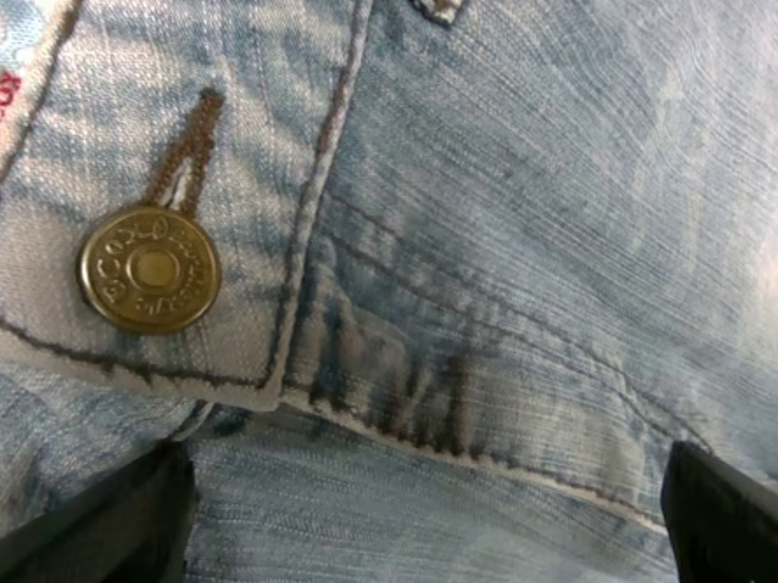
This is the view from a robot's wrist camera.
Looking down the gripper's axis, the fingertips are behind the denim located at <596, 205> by 7.6 centimetres.
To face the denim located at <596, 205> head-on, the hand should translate 4.5 centimetres right and 2.0 centimetres up.
